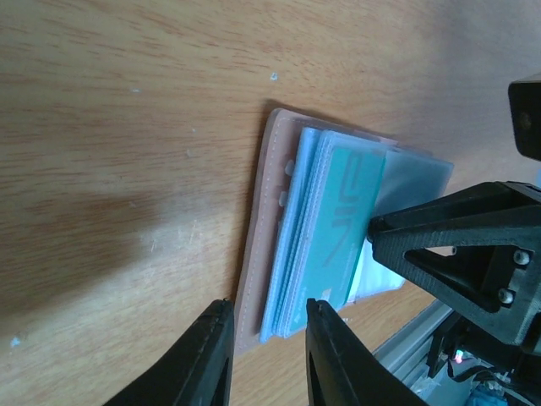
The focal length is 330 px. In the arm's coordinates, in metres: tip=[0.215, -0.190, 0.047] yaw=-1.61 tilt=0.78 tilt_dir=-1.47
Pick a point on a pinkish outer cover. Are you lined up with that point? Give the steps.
Pinkish outer cover: pixel (253, 255)
Going straight down, the gripper lands at: (195, 265)
Gap right in the picture ≈ 0.023 m
Gap up in the picture ≈ -0.002 m
Picture right, in the arm's axes = (cos(yaw), sin(yaw)) = (cos(-1.61), sin(-1.61)) = (-0.039, -0.999)
Picture up, in the arm's axes = (-sin(yaw), cos(yaw)) = (0.999, -0.039)
Move = gap right · picture right + gap up · picture up = 0.023 · (-0.039, -0.999) + (-0.002) · (0.999, -0.039) = (-0.003, -0.023) m
Target = tip + move = (0.215, -0.190) + (-0.003, -0.023) = (0.212, -0.213) m
Distance to move = √((-0.003)² + (-0.023)²) = 0.023 m
Lined up (within 0.02 m)? 0.023 ≥ 0.02, so no
